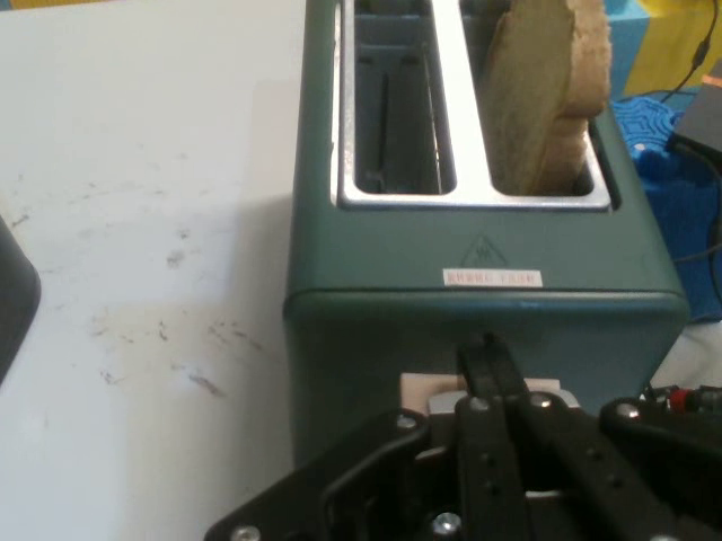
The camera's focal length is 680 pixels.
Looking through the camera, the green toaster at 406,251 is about 214 millimeters away.
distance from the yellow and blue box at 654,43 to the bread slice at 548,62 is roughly 985 millimeters
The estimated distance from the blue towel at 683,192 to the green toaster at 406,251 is 721 millimeters.
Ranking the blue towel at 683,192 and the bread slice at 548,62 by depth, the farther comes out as the blue towel.
